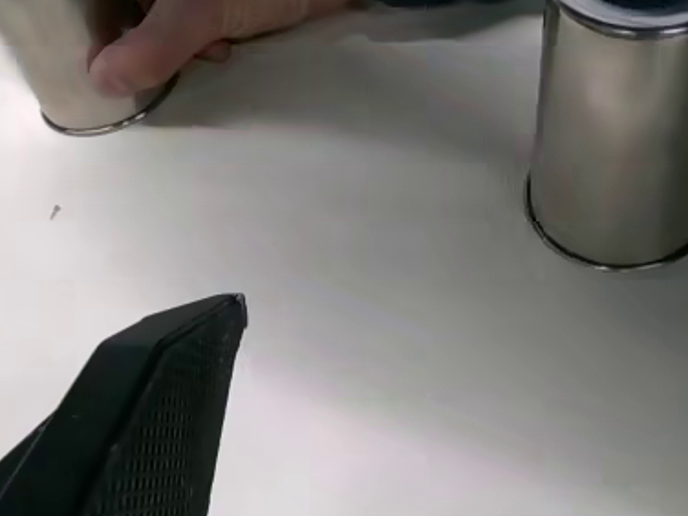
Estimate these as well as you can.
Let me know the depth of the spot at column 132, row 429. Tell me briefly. Maybe 6.9 centimetres.
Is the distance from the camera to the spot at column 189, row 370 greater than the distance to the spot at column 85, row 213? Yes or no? No.
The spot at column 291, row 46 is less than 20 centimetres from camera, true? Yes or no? No.
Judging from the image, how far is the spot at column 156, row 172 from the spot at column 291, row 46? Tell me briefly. ~7.8 centimetres
